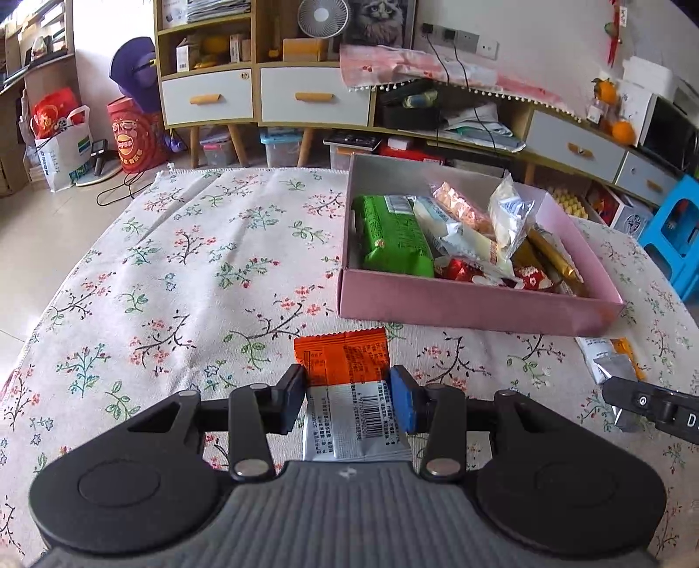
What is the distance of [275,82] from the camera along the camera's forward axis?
0.831 m

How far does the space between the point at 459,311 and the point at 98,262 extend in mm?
323

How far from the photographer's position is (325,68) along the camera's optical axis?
79.5 centimetres

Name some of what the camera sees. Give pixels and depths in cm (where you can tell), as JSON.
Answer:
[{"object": "floral tablecloth", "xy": [174, 271], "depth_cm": 24.5}, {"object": "pink box", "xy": [475, 306], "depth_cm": 20.4}, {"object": "orange-and-silver snack packet", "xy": [349, 358], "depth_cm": 14.2}, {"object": "blue stool", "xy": [676, 227]}]

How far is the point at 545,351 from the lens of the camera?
215mm

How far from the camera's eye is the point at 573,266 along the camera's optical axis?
0.252m

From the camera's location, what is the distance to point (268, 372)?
189 mm

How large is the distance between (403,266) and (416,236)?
0.026 m

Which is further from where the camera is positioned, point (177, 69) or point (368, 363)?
point (177, 69)

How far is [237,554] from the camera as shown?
3.6 cm

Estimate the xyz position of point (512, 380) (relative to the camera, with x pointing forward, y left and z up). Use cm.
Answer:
(19.4, -11.2, -5.6)

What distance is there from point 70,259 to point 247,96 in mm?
768

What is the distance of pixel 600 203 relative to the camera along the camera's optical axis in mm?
1071

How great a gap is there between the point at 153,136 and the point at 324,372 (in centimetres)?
135.8

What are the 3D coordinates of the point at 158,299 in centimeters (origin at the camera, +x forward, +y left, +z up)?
(22.1, 14.5, -0.1)

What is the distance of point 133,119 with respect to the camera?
3.049ft

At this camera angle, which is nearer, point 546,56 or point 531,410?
point 531,410

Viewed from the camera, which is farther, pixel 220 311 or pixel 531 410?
pixel 220 311
